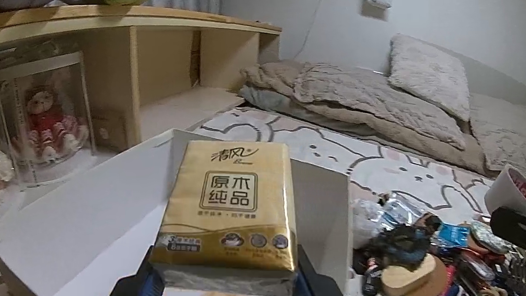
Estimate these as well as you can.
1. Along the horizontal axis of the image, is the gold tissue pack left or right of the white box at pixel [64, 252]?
right
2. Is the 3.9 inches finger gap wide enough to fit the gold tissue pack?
Yep
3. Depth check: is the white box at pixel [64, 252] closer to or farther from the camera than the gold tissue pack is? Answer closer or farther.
farther
